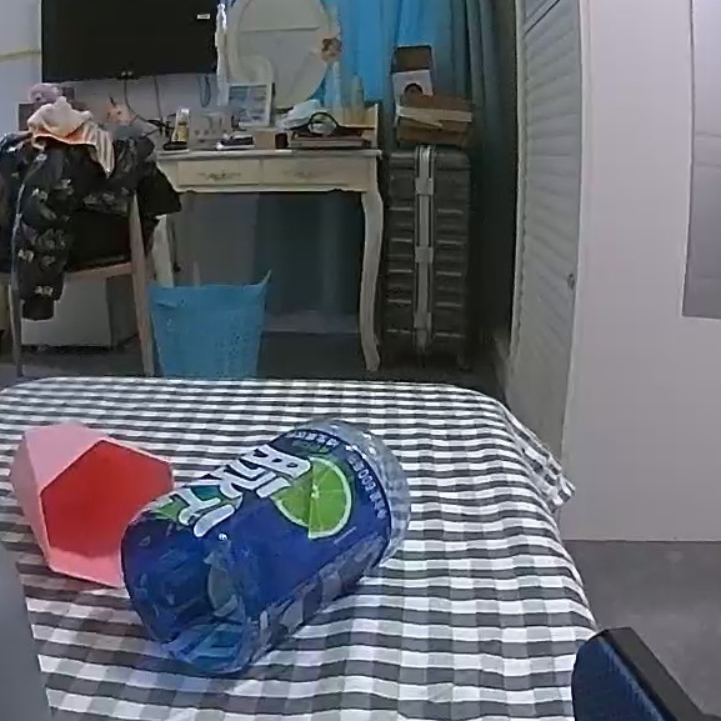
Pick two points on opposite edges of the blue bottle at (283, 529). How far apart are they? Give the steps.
Actual size ≈ 12.5 cm
Opposite edges: (142, 623), (394, 456)
Size in pixels = √((394 − 142)² + (623 − 456)²) = 302 px
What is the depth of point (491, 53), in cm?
244.1
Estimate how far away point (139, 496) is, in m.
0.340
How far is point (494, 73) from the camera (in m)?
2.454
